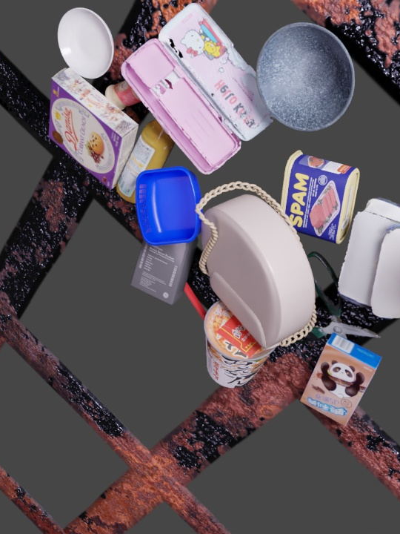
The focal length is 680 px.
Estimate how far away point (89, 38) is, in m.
1.03
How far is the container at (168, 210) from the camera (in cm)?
104.8
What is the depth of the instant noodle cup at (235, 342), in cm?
112.2
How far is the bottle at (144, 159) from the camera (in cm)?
106.5
